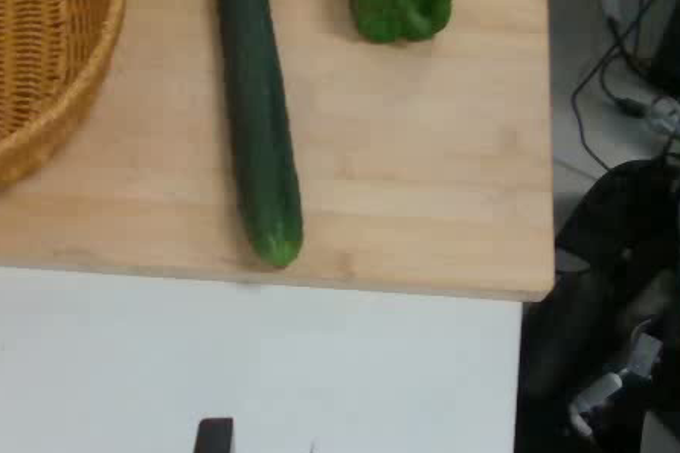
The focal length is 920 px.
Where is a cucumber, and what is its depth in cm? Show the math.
Pixel: (270, 200)
Edges: (230, 122), (287, 115)
Apparent size = √((287 - 230)² + (122 - 115)²) = 57 px
True size ≈ 3.7 cm
Distance = focal length × true size / apparent size = 920 × 3.7 / 57 = 59.7 cm
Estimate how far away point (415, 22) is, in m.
0.614
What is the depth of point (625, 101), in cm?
128.5
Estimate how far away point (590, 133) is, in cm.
128.7
